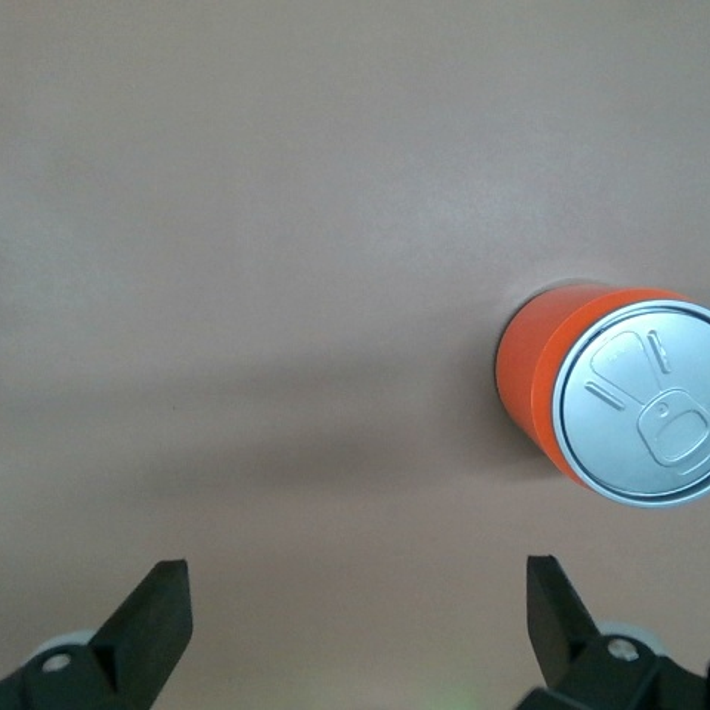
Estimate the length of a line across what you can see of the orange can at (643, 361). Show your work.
True span ≈ 16.1 cm
Endpoints: (577, 482), (680, 295)
Span in pixels = √((680 - 577)² + (482 - 295)²) = 213 px
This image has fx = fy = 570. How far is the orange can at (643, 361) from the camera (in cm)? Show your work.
Distance from the camera = focal length · true span / span in pixels = 570 · 16.1 / 213 = 43.1 cm
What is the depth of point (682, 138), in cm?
59.9
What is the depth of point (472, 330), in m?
0.633
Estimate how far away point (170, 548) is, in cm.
67.5
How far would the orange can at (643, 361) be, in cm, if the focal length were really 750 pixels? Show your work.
Distance from the camera = focal length · true span / span in pixels = 750 · 16.1 / 213 = 56.7 cm
